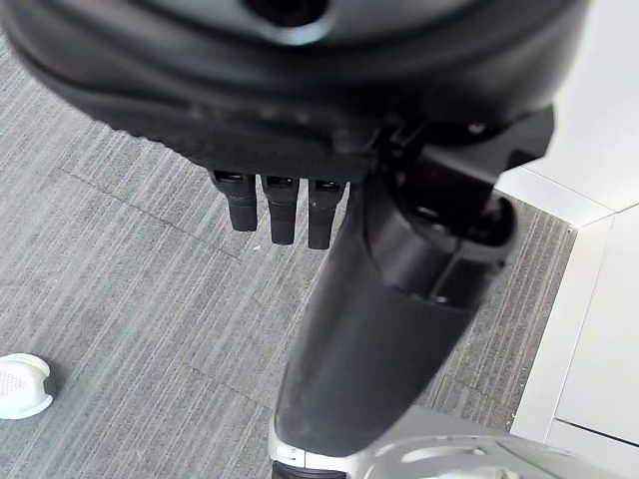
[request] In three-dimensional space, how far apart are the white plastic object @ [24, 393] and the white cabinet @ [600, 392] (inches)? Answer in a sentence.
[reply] The actual distance between the white plastic object @ [24, 393] and the white cabinet @ [600, 392] is close to 41.2 in.
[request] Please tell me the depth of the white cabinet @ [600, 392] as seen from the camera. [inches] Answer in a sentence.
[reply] Along the camera's viewing axis, the white cabinet @ [600, 392] is 18.5 in out.
